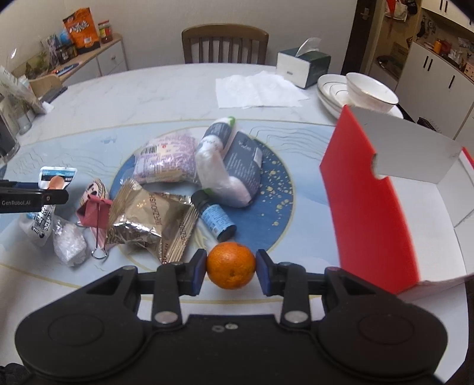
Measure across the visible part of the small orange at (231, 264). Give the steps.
Actual size ~ 3.1 cm
Edge pixels: (231, 242), (231, 289)
Apparent size = 289 - 242 = 47 px
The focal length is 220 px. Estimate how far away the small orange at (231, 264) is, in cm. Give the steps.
Depth = focal length * actual size / apparent size = 220 * 3.1 / 47 = 14.5 cm
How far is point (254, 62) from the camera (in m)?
1.006
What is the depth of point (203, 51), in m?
1.004
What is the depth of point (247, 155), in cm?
27.0
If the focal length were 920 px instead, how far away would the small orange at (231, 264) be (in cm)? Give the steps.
Depth = focal length * actual size / apparent size = 920 * 3.1 / 47 = 60.7 cm
